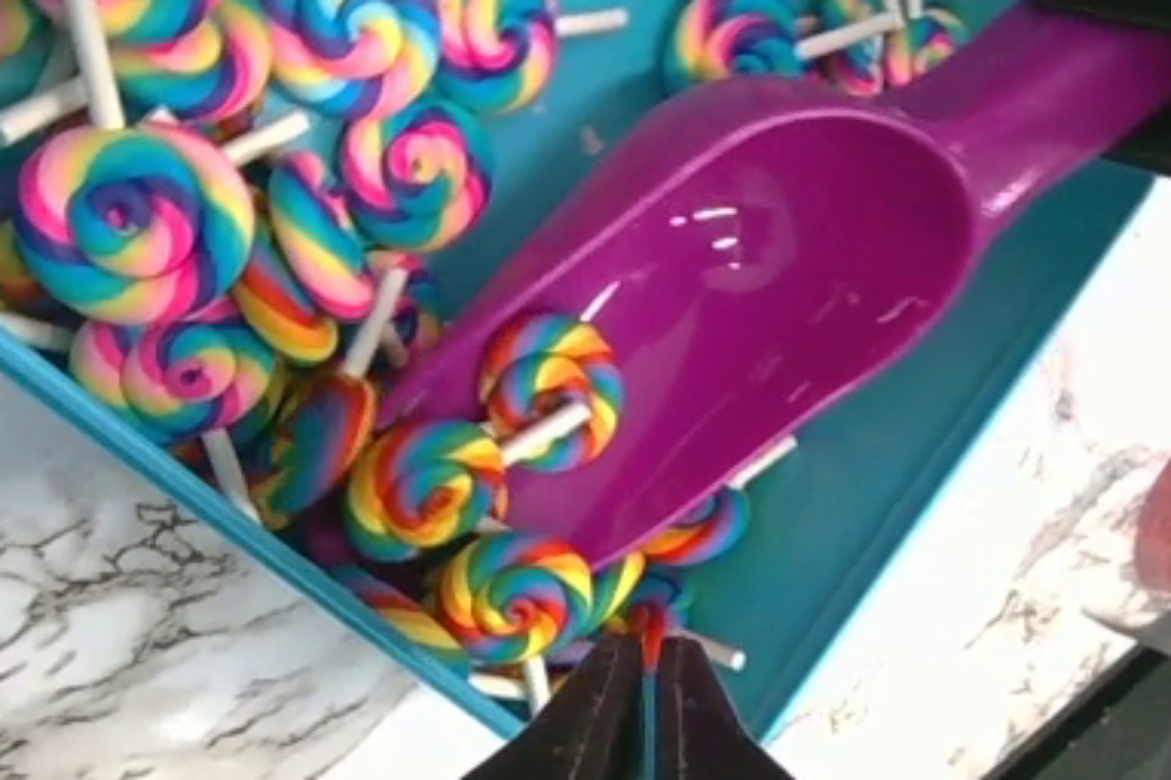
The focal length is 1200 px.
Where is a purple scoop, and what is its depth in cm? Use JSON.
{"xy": [772, 237], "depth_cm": 21.0}
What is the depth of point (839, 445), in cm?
24.2
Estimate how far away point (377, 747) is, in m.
0.23
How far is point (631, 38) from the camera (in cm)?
21.6
